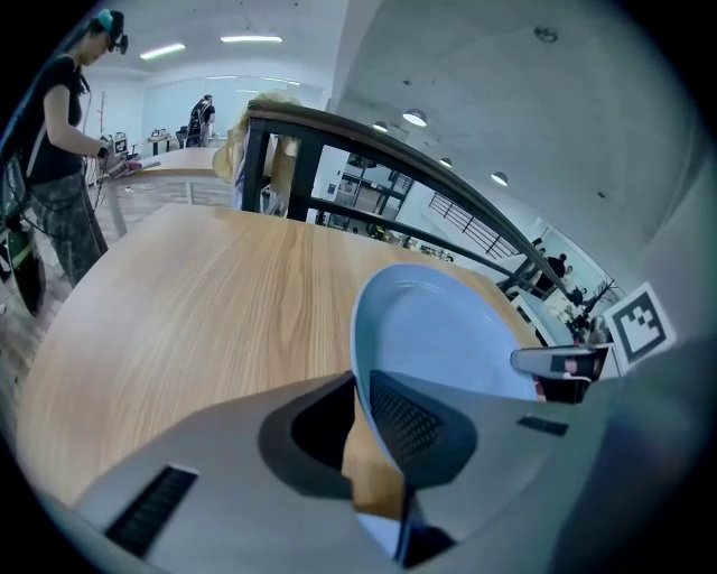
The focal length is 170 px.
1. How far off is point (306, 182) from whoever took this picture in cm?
About 42.0 cm.
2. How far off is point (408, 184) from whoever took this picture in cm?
About 589.3 cm.
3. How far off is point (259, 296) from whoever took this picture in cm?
About 20.0 cm.
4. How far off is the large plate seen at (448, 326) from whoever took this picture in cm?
About 19.3 cm.
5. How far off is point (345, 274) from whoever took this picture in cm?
About 29.8 cm.
